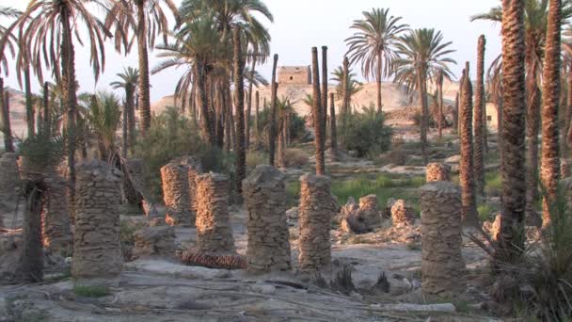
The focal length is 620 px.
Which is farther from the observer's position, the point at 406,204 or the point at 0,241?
the point at 406,204

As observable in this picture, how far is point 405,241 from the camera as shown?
16922 mm

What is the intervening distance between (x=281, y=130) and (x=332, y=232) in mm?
22020

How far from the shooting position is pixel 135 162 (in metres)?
21.2

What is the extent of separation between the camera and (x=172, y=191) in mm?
19312

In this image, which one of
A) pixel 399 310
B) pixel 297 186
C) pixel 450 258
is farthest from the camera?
pixel 297 186

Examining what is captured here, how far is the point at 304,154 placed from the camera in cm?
4088

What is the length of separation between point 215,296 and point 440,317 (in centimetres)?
321

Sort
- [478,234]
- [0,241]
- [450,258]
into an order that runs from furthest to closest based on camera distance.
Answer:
[478,234] → [0,241] → [450,258]

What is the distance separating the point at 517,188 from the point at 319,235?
12.7 feet

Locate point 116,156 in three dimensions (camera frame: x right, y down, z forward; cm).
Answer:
(-593, -15, 2156)

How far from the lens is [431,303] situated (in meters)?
9.30

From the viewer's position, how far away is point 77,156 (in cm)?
2681

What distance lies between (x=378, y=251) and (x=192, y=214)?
6698mm

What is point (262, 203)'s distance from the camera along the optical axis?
11.2 metres

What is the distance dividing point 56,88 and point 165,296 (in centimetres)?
2701

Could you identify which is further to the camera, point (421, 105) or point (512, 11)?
point (421, 105)

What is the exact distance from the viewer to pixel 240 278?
10.9 meters

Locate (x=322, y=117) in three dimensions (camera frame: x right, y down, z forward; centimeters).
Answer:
(148, -179, 2528)

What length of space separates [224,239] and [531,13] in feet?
43.0

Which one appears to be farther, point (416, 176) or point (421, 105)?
point (421, 105)

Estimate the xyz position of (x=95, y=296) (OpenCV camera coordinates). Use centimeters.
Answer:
(-278, 197, 901)

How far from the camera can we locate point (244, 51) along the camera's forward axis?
100ft
